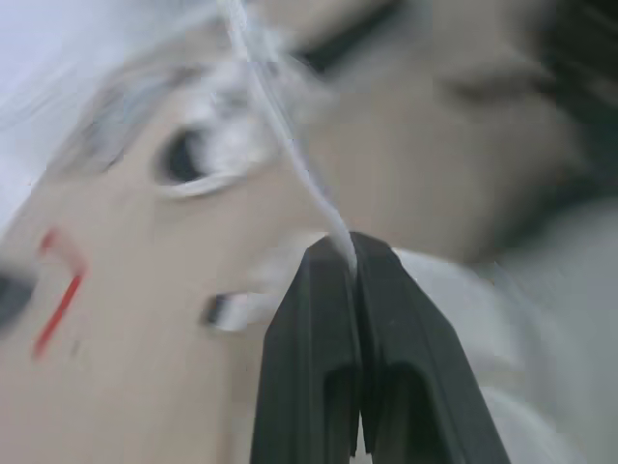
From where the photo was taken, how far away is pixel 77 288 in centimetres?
34.3

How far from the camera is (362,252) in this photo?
7.8 cm

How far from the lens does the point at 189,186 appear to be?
30.4 cm

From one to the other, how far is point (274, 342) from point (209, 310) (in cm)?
19.8

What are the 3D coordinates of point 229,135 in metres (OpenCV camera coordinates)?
(-0.067, -0.075, 0.308)

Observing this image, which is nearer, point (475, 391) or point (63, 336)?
point (475, 391)

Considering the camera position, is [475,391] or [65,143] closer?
[475,391]

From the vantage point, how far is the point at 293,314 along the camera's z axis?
0.211ft

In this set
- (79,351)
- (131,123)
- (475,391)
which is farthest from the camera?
(131,123)

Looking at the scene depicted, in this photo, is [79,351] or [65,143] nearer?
[79,351]

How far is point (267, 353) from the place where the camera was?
0.060 m

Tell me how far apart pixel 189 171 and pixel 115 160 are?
0.207 m

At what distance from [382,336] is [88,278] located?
35.9 cm

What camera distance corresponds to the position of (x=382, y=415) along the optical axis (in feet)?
0.205

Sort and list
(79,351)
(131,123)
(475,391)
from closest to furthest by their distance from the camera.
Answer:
(475,391) < (79,351) < (131,123)

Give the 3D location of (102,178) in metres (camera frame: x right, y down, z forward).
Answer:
(-0.256, -0.061, 0.460)

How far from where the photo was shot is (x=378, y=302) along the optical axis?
6.5 centimetres

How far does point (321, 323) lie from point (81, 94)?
67.7 cm

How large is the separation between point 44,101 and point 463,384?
68.6 centimetres

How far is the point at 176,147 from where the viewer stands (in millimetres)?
343

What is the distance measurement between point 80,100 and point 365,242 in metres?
0.659

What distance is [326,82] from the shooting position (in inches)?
11.64

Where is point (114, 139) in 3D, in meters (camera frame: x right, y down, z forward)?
(-0.256, -0.115, 0.488)
